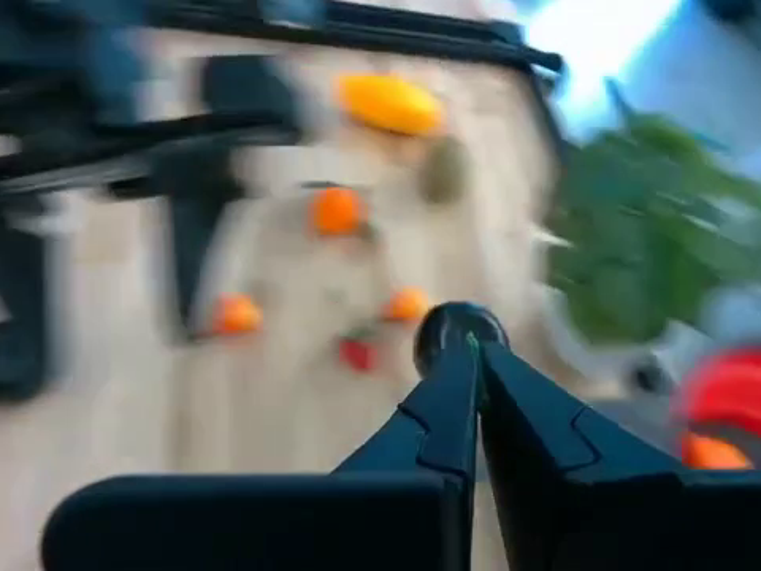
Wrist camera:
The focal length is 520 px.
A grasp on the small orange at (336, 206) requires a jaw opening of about 4.7 centimeters.
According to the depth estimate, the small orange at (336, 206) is 47.5 centimeters from the camera.
